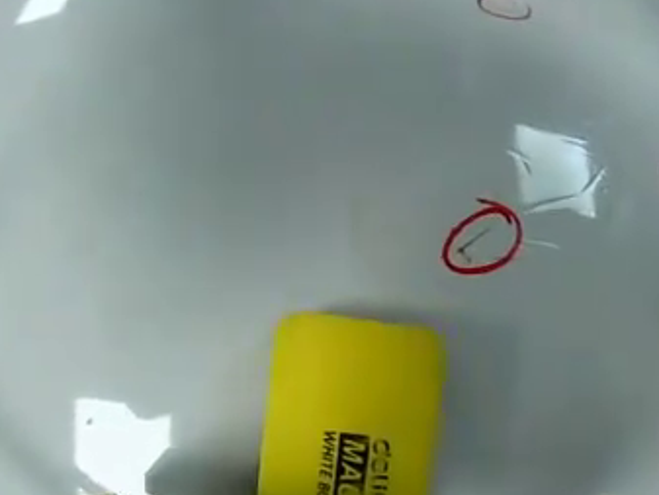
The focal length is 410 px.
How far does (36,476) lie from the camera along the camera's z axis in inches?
4.37

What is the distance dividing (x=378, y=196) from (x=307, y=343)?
0.221 feet

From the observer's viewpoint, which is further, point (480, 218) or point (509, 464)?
point (480, 218)

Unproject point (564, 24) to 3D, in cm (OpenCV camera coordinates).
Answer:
(14.2, -15.1, 20.4)

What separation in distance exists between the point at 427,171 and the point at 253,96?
0.078 meters

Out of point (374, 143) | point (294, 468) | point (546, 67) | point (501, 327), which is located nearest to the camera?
point (294, 468)

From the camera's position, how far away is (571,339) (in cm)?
14.0

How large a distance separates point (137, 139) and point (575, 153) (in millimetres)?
195

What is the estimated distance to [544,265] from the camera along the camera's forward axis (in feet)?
0.489

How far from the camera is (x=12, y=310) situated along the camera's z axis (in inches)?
5.15

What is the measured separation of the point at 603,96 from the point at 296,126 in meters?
0.171

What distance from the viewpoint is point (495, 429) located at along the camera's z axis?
0.419ft

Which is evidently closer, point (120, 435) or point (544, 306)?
point (120, 435)

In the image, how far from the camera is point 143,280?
13.7 cm

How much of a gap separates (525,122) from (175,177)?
15.3 centimetres

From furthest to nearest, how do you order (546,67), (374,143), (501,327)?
(546,67) > (374,143) > (501,327)

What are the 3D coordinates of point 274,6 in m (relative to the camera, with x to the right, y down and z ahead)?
(-0.029, -0.125, 0.185)

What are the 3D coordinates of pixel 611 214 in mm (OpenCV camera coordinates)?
(130, -22, 161)

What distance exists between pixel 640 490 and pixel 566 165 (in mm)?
154

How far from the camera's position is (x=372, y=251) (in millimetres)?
146

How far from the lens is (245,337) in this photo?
133 millimetres

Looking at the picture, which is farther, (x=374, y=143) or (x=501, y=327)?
(x=374, y=143)

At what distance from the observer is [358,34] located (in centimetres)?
18.1
